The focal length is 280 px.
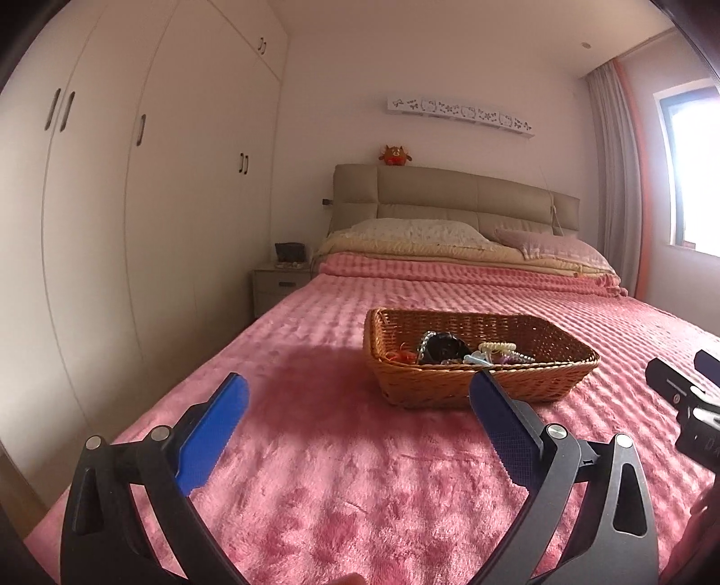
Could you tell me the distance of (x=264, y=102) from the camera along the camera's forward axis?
1.497 m

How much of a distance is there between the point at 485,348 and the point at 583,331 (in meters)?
0.371

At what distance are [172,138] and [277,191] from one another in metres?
1.131

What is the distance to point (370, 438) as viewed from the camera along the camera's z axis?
0.733 ft

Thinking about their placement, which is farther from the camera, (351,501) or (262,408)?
(262,408)

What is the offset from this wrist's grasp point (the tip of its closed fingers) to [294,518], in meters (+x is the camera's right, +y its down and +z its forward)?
(-0.043, 0.111, 0.006)

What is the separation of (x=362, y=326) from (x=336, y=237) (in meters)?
0.834

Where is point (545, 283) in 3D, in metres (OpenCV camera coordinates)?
(0.833, -0.066, 1.047)

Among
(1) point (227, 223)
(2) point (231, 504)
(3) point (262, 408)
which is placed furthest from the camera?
(1) point (227, 223)

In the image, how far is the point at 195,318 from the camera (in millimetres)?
1163

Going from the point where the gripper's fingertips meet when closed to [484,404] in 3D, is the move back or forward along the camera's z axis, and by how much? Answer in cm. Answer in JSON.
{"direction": "back", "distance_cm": 3.4}

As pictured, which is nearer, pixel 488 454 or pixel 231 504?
pixel 231 504

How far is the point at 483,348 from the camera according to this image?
1.138 ft

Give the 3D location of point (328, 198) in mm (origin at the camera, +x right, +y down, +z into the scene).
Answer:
(-230, -717, 1897)

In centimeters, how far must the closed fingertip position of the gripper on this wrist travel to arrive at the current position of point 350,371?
21.6

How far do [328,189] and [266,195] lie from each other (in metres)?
0.458

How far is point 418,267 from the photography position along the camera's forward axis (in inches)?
42.91

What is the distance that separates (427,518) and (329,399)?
16.6 cm

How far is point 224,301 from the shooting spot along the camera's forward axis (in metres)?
1.425

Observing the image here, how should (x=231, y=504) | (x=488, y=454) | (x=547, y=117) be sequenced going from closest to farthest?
(x=231, y=504) → (x=488, y=454) → (x=547, y=117)

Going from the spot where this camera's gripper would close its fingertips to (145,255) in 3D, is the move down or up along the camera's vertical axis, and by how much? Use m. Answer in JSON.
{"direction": "up", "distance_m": 0.194}

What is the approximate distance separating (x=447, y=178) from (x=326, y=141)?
910 mm

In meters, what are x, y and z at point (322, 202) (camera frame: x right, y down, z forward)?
(-0.273, -0.687, 1.908)

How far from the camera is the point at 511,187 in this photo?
165.7cm

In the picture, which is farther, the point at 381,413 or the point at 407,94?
the point at 407,94

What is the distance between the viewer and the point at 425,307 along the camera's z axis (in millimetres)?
649

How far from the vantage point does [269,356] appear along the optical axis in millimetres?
366
